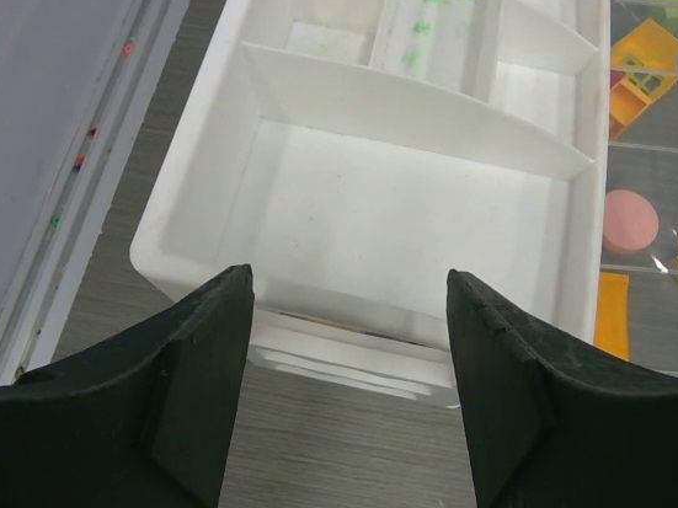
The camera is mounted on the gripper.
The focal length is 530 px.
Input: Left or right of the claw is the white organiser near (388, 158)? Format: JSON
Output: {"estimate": "right"}
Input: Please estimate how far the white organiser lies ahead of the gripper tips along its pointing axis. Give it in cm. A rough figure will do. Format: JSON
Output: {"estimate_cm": 10}
